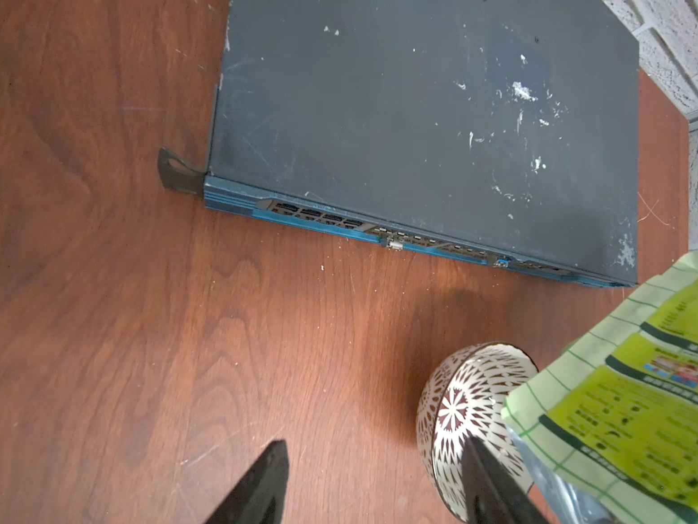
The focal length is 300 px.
(1) What's the depth of the white lattice bowl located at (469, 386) in this frame? Roughly is fine.
Solution: 24cm
(2) what sideways move puts the gripper in line with the white lattice bowl? Roughly is fine.
Solution: right by 7cm
